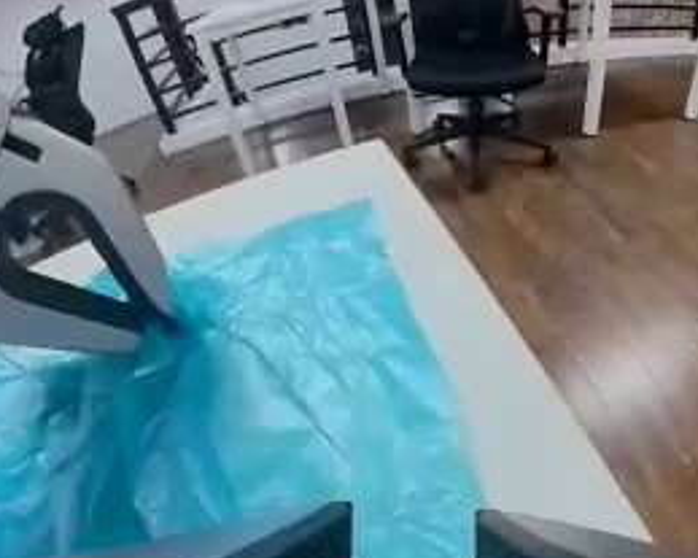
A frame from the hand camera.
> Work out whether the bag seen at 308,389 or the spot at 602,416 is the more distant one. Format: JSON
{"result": "spot at 602,416"}
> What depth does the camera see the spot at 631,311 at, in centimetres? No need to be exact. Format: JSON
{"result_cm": 99}
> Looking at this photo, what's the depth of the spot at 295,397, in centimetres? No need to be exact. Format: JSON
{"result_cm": 16}
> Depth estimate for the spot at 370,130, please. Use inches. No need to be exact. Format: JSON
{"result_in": 85}
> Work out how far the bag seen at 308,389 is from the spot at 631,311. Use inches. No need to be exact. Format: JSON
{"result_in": 46}
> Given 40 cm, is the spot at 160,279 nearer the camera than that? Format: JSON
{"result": true}
